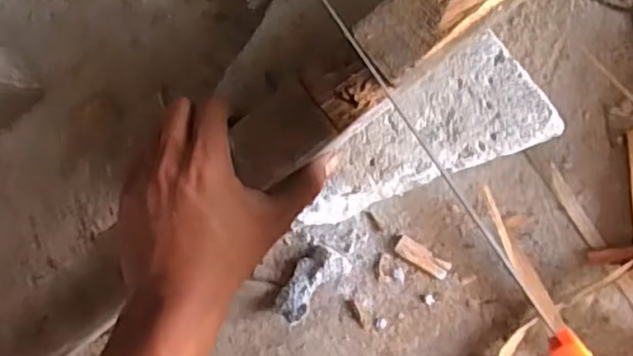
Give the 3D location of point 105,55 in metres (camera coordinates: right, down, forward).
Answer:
(-0.175, -0.103, 0.527)

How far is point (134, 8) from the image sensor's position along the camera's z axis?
51.9 centimetres

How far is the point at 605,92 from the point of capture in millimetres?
476

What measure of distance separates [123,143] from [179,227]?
7.39 inches

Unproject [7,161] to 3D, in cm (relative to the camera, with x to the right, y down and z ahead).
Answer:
(-26.1, -1.6, 54.5)

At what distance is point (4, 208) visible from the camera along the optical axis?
0.55 meters

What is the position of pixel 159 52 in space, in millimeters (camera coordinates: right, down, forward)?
(-129, -104, 521)

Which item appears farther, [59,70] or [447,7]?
[59,70]

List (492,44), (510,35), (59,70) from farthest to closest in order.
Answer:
1. (59,70)
2. (510,35)
3. (492,44)

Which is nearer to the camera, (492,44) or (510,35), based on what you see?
(492,44)

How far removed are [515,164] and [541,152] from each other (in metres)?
0.02

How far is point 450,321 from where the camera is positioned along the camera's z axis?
1.638 feet

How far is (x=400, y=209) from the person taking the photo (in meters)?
0.50

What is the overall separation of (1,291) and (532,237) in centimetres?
42.7

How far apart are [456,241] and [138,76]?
284 millimetres

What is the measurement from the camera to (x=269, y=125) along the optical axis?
0.39 metres

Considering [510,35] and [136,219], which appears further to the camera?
[510,35]

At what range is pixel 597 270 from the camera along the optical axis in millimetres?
484

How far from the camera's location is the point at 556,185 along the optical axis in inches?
19.08

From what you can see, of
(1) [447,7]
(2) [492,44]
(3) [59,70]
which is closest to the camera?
(1) [447,7]

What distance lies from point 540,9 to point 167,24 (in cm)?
29.5

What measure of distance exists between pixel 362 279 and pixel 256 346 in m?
0.10

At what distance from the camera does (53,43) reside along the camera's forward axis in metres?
0.54
